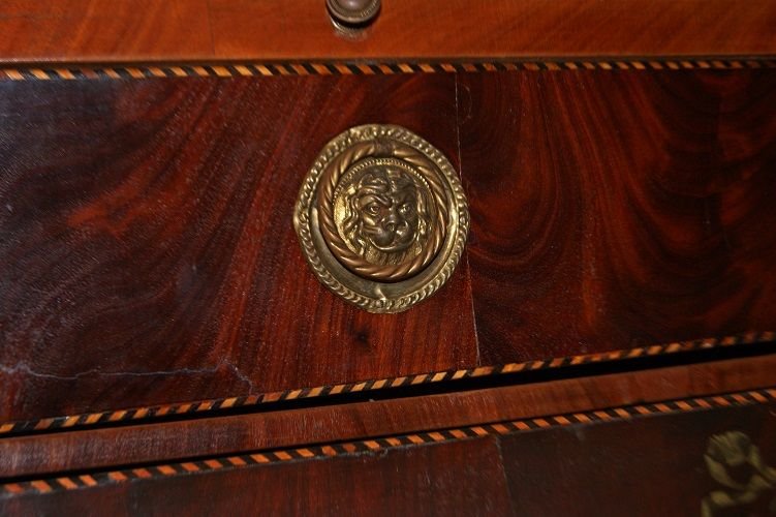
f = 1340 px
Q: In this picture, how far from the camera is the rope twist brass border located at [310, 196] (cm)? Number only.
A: 38.8
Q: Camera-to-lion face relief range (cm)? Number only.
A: 39.2
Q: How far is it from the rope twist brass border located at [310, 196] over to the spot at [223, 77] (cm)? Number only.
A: 4.2
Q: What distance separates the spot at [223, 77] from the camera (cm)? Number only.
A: 38.4
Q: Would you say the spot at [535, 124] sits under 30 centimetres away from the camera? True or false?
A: false
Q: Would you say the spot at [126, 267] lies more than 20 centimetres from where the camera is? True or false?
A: true
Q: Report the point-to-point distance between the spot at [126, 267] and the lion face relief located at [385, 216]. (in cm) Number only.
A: 7.6
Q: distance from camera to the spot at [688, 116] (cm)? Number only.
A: 42.4
